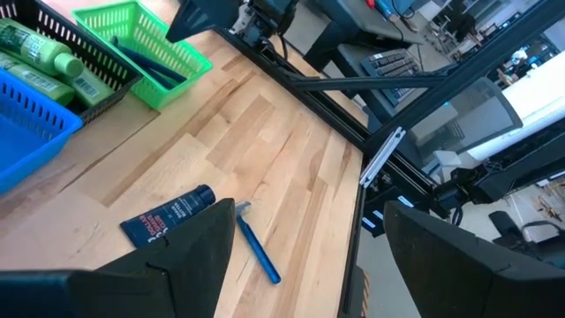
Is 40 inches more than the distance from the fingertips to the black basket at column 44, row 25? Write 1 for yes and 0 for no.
1
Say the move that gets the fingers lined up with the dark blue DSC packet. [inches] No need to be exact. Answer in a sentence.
Move 6 inches to the left and 5 inches down.
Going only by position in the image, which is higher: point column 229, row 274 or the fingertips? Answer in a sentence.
The fingertips are higher in the image.
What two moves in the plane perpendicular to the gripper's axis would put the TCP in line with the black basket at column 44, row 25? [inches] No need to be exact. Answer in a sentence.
In the gripper's frame, pointing the fingers straight at the black basket at column 44, row 25 calls for a shift of 12 inches to the left and 4 inches up.
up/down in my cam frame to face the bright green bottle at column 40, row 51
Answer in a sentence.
Go up to aim at the bright green bottle at column 40, row 51.
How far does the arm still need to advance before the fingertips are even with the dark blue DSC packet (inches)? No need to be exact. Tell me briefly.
About 7 inches along the axis.
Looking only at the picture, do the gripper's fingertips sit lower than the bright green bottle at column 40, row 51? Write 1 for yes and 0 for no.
1.
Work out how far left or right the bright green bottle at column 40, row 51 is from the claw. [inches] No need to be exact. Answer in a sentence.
It comes to 11 inches to the left.
